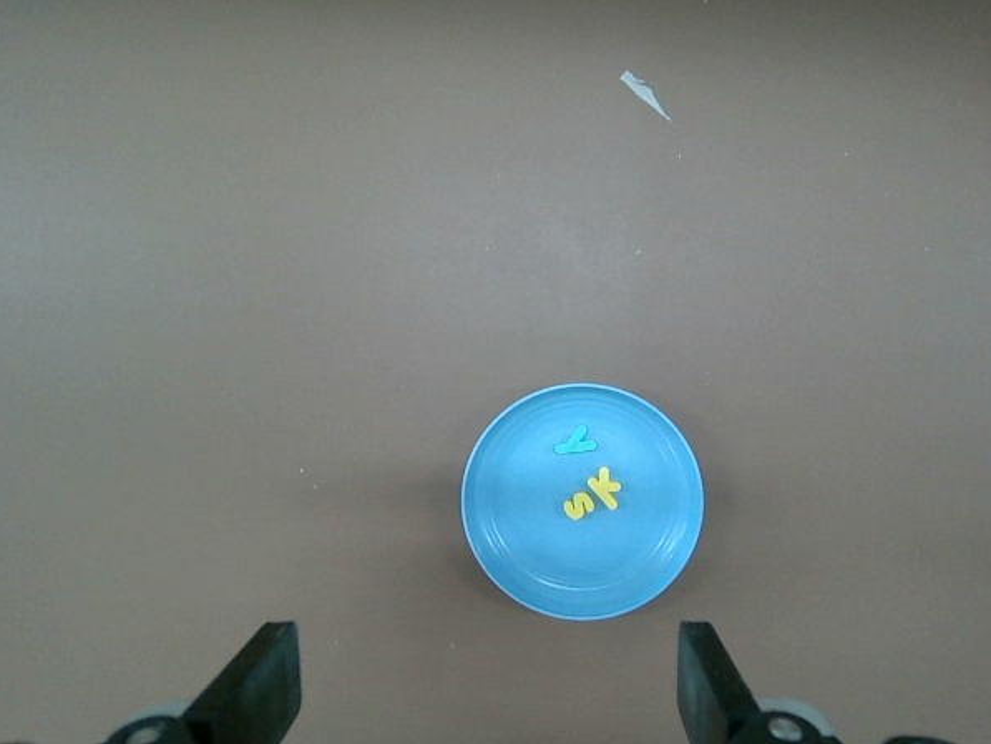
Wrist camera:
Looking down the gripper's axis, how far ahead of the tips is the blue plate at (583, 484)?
The blue plate at (583, 484) is 14.8 in ahead.

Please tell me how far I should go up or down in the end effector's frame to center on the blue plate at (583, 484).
The gripper should go 1.9 in down.

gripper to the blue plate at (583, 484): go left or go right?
Right, judging by the image.

